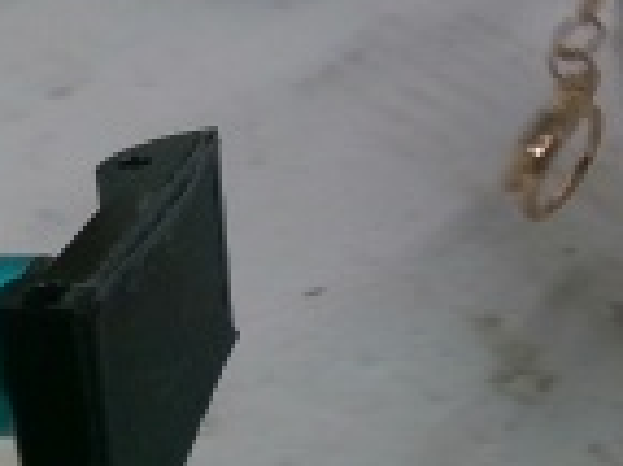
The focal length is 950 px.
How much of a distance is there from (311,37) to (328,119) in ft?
0.12

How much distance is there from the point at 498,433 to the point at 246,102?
0.10 meters

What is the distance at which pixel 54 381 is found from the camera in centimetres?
7.6

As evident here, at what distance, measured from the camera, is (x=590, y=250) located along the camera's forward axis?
0.22 m

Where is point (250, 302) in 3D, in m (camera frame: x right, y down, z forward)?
(-0.011, 0.014, 0.194)

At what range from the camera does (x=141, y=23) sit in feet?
0.83

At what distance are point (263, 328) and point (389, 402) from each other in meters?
0.03

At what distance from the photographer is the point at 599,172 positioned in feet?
0.78

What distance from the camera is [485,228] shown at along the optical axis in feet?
0.71

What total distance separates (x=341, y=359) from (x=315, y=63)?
0.313 ft

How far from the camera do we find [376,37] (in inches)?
10.43

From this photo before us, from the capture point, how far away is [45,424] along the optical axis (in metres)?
0.08

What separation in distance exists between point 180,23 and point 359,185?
2.83 inches

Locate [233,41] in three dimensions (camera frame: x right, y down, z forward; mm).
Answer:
(-20, -51, 253)

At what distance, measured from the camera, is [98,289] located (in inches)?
3.02

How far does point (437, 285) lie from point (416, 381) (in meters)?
0.03

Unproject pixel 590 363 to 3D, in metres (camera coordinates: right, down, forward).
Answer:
(0.059, 0.027, 0.193)

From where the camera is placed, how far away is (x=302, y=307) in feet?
0.64
